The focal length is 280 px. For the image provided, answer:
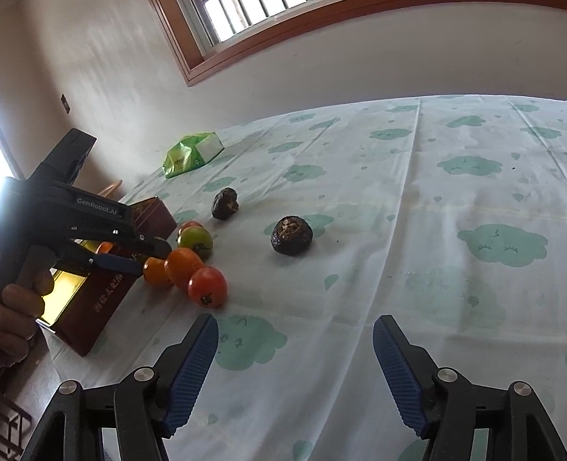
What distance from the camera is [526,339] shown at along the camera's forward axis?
0.100 m

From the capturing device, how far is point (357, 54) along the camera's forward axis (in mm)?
704

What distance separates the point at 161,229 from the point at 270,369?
0.275 meters

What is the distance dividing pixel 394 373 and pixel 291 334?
96 mm

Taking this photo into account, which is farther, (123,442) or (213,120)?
(213,120)

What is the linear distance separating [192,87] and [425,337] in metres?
1.314

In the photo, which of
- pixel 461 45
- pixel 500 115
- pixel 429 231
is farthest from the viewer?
pixel 461 45

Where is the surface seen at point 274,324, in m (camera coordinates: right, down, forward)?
(-0.007, 0.064, 0.183)

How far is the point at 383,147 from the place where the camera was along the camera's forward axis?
345 millimetres

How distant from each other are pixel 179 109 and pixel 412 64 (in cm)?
108.5

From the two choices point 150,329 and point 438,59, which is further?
point 438,59

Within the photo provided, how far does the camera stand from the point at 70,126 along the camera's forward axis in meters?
2.153

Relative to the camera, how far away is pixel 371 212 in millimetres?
242

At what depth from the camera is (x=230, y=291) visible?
227 mm

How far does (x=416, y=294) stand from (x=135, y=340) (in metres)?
0.238

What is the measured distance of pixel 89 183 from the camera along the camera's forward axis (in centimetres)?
251.8

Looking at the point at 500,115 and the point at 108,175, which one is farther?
the point at 108,175

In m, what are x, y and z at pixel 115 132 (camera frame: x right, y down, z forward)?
(-1.260, -0.748, 1.736)

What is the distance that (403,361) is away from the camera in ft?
0.258

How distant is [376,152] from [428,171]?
9.0 cm

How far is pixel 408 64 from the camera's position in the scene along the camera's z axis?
0.644 meters

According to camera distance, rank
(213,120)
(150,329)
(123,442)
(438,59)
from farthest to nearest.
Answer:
(213,120)
(438,59)
(150,329)
(123,442)

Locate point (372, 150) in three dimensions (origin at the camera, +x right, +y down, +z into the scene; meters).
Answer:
(0.116, -0.107, 0.347)
